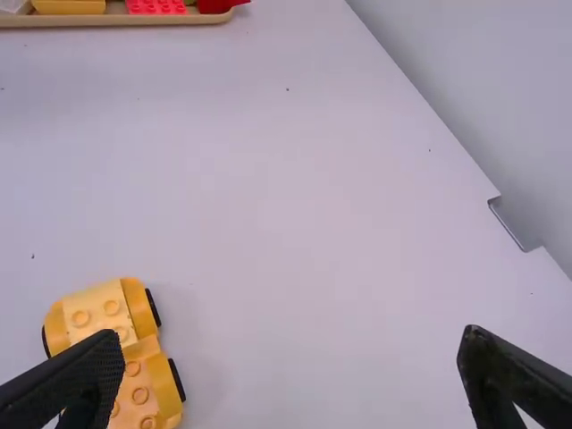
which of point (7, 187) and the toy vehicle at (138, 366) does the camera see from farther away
Point (7, 187)

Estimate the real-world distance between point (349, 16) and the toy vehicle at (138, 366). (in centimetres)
51.6 cm

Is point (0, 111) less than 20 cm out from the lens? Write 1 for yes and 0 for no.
0

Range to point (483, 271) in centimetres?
32.4 cm

